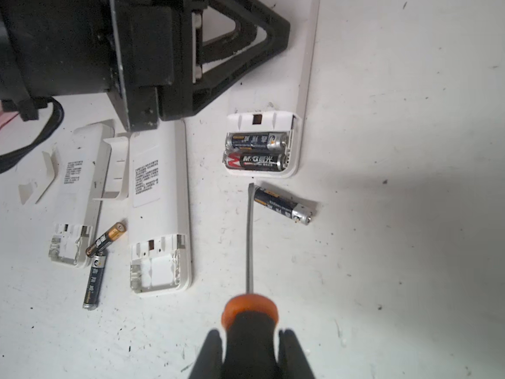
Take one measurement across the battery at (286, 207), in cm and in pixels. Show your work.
True span ≈ 3.9 cm
Opposite edges: (254, 193), (311, 218)
Apparent span = √((311 - 254)² + (218 - 193)²) = 62 px
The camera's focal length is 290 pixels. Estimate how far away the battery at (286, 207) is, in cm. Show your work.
Depth = focal length × true span / apparent span = 290 × 3.9 / 62 = 18.2 cm
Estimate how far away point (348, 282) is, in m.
0.158
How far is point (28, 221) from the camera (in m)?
0.338
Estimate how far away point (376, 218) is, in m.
0.158
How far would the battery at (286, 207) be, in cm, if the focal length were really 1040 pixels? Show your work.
Depth = focal length × true span / apparent span = 1040 × 3.9 / 62 = 65.4 cm
